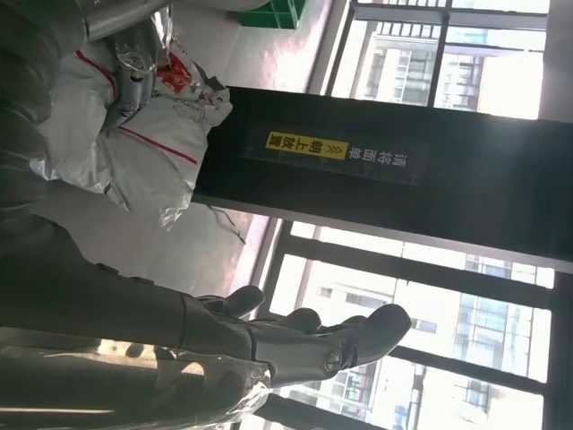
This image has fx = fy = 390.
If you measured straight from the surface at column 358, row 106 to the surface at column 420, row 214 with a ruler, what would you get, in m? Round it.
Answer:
0.14 metres
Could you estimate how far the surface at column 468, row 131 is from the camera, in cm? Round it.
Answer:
37 centimetres
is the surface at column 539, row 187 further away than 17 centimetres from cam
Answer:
Yes
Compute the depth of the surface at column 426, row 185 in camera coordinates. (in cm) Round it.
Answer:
36 centimetres
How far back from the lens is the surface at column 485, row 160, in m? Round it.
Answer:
0.36 metres
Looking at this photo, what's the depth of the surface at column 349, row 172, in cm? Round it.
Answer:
38 centimetres
